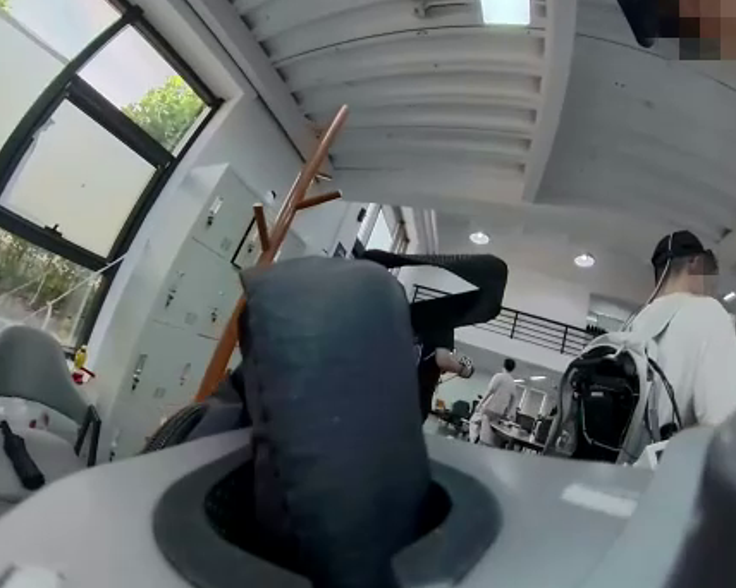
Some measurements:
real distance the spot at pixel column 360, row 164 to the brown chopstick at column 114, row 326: Not found
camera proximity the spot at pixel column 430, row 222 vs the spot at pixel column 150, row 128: The spot at pixel column 150, row 128
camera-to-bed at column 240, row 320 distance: No bed visible
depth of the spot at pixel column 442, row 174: 7.3 feet
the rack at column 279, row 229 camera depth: 1.5 feet
